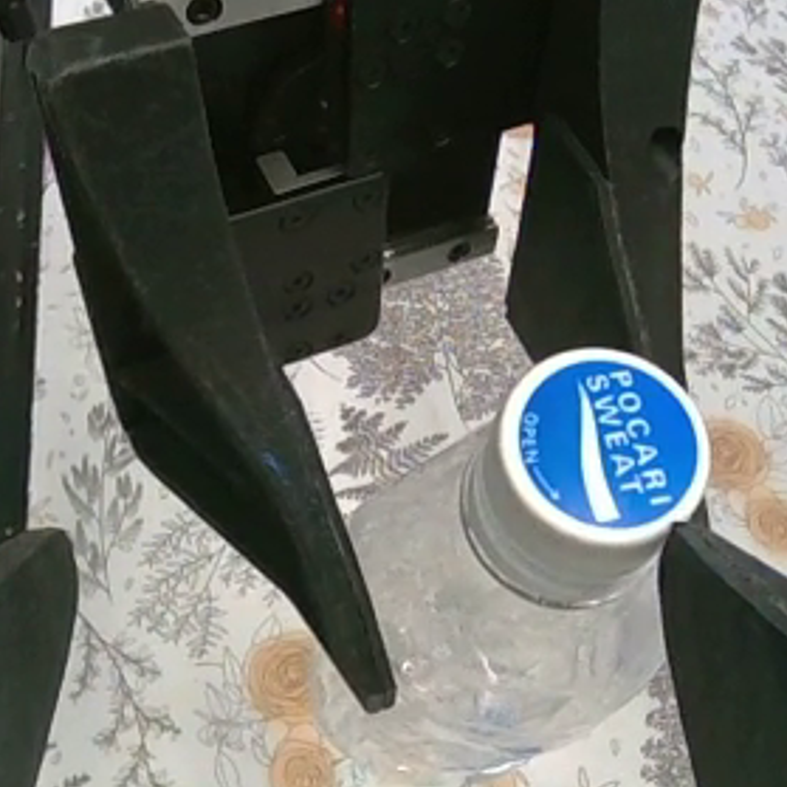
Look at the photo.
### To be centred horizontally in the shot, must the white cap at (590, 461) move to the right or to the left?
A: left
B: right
A: left

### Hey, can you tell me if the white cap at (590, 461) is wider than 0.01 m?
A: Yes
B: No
A: Yes

